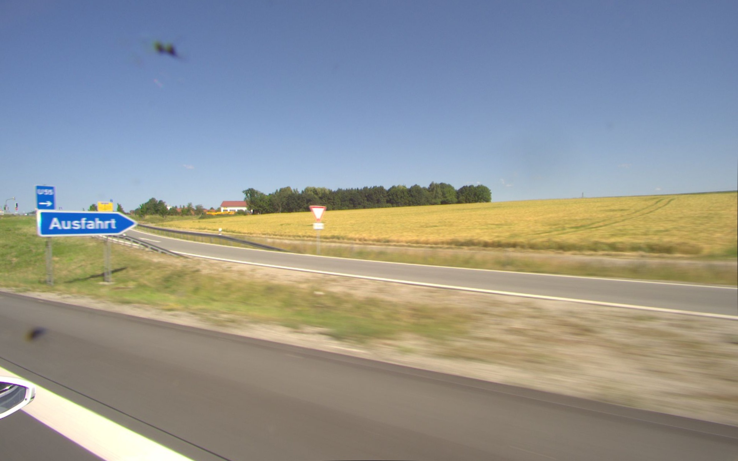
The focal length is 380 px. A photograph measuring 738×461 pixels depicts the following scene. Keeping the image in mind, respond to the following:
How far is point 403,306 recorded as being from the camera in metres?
8.41

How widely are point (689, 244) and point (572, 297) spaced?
22.1 meters

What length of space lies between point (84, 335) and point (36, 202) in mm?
11554

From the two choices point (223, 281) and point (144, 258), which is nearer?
point (223, 281)

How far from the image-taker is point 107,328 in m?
6.49

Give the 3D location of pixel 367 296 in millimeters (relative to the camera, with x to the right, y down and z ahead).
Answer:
(-57, 1384, 9252)

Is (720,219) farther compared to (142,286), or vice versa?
(720,219)

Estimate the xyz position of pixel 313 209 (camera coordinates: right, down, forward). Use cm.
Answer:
(-363, -173, 2446)

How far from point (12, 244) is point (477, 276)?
4057 cm

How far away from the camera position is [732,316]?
6537 millimetres

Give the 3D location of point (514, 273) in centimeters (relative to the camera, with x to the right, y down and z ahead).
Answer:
(521, 125, 1360)

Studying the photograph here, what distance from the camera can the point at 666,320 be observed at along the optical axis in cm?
617

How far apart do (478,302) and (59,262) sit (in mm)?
26216

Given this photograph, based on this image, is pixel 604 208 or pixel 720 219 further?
pixel 604 208

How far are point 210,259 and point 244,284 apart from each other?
6337 mm

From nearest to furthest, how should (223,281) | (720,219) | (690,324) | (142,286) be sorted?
(690,324) < (223,281) < (142,286) < (720,219)

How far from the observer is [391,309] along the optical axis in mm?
8371

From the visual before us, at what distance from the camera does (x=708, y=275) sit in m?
12.7

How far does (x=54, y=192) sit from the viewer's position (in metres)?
14.6

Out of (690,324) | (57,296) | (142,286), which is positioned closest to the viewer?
(690,324)

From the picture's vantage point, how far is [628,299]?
8.27m

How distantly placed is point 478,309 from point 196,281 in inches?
414

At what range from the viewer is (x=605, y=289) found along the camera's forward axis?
9.74 metres
